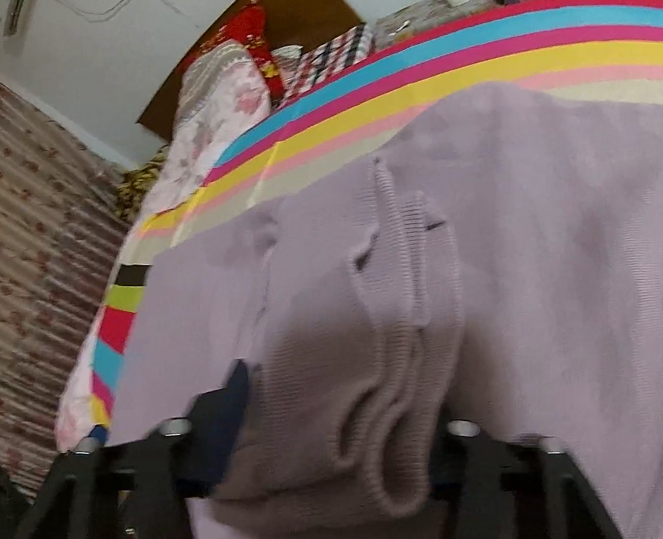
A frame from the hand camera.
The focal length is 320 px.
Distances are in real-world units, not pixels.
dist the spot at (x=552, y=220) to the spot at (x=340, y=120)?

20.0 cm.

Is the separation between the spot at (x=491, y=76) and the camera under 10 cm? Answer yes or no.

No.

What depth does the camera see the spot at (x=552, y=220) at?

9.2 cm.

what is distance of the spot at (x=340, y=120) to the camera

24.6 cm.

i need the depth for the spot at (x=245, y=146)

38.1 cm.

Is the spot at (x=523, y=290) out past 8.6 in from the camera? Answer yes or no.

No.

